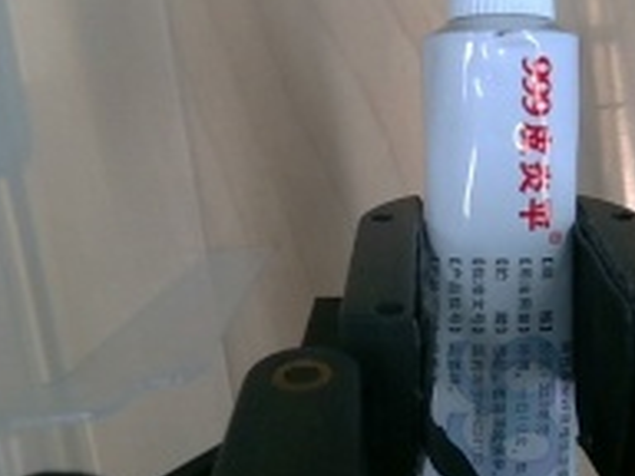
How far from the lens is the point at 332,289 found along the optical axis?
0.181 meters

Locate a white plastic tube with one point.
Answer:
(497,190)

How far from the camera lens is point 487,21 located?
9.0cm

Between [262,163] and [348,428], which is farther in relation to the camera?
[262,163]

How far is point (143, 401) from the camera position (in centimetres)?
18.8

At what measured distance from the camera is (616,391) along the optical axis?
0.246 feet

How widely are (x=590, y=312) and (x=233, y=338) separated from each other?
0.376ft

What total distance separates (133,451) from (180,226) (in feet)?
0.190

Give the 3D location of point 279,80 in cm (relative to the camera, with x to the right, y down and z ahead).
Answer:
(-0.9, -3.8, 17.4)

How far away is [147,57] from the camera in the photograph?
0.571 ft

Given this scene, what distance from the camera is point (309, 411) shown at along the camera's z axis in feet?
0.219

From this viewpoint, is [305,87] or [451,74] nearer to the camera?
[451,74]

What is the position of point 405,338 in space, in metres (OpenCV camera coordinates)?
(0.009, 0.010, 0.075)

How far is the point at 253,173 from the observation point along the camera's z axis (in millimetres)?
178

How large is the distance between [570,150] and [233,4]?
106 millimetres

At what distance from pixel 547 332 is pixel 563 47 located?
0.121 feet

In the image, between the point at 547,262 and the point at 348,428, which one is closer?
the point at 348,428

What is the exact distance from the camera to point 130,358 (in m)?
0.186
